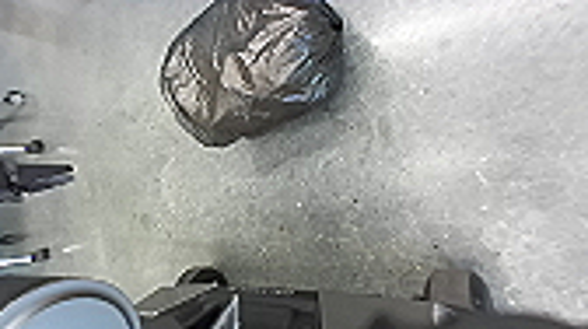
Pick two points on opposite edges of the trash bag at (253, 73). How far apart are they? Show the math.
Actual size ≈ 32.6 cm
Edges: (162, 73), (341, 73)
Apparent size = 341 - 162 = 179 px
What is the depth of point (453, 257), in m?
0.531
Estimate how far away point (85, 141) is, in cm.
124.2
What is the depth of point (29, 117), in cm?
155.9
